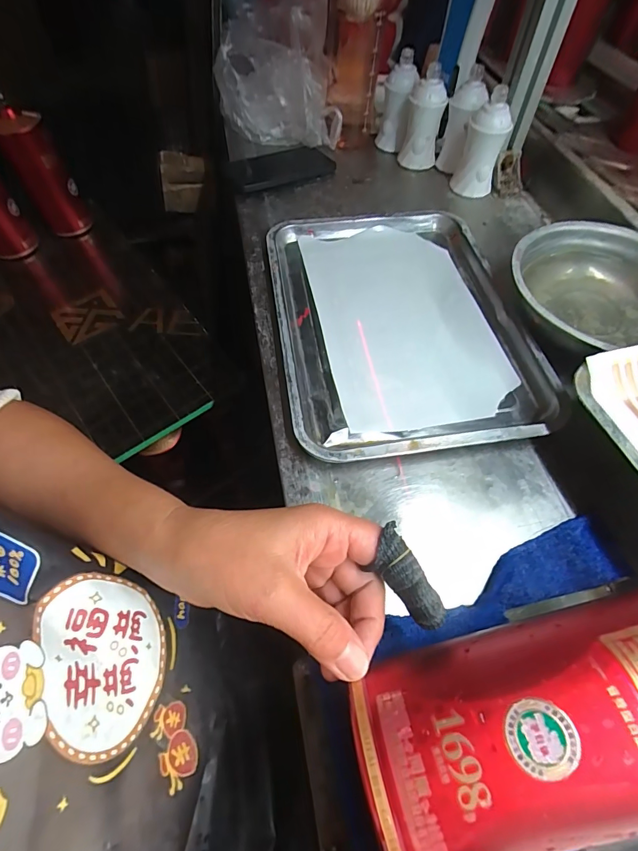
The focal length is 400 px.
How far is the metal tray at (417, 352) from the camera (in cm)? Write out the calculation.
Edges: (286, 388), (563, 388)
True size ~ 30.4 cm
Apparent size = 563 - 286 = 277 px
Distance = focal length * true size / apparent size = 400 * 30.4 / 277 = 43.9 cm
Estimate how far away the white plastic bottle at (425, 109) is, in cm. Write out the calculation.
Edges: (437, 60), (413, 171)
True size ~ 16.6 cm
Apparent size = sqrt((437 - 413)**2 + (171 - 60)**2) = 114 px
Distance = focal length * true size / apparent size = 400 * 16.6 / 114 = 58.2 cm
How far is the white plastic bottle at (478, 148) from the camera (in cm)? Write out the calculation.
Edges: (505, 85), (465, 197)
True size ~ 16.3 cm
Apparent size = sqrt((505 - 465)**2 + (197 - 85)**2) = 119 px
Distance = focal length * true size / apparent size = 400 * 16.3 / 119 = 54.8 cm
